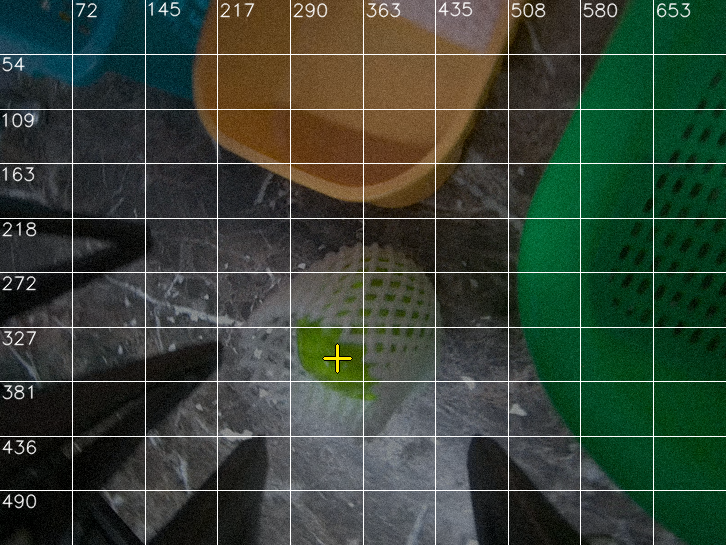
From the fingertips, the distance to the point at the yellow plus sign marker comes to 4.2 cm.
